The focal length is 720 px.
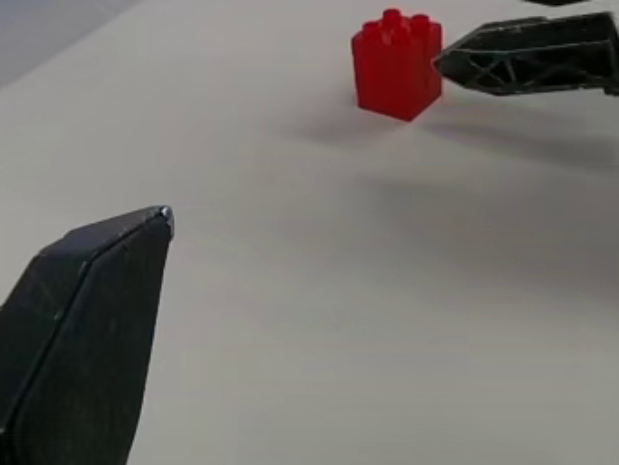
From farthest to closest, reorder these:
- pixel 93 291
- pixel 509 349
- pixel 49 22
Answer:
pixel 49 22 > pixel 509 349 > pixel 93 291

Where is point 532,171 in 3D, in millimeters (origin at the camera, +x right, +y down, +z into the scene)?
(92, -25, 290)

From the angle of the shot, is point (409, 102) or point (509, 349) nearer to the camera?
point (509, 349)

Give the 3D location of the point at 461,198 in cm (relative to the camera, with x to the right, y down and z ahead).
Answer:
(6.1, -1.4, 28.4)

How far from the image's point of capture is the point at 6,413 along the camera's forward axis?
0.061 meters

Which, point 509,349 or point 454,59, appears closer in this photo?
point 509,349

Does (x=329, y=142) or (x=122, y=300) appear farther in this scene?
(x=329, y=142)

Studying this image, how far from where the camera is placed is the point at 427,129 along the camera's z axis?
0.325 metres

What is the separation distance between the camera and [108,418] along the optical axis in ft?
0.260

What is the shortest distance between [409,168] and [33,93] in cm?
23.2

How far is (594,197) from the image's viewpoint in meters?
0.273

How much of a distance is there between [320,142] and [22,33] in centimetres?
27.2

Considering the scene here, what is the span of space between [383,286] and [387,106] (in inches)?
4.50

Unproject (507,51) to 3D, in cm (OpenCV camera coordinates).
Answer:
(7.8, -7.1, 27.5)

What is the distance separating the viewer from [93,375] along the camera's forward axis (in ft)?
0.247

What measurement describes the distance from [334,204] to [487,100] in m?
0.100

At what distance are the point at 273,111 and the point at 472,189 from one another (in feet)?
0.384

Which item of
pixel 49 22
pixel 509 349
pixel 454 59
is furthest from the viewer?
pixel 49 22

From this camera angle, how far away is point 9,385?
6.4 cm

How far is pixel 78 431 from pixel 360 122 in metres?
0.279

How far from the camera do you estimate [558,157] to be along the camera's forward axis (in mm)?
295

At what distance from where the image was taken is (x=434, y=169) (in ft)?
0.989

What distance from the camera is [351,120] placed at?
0.340 metres
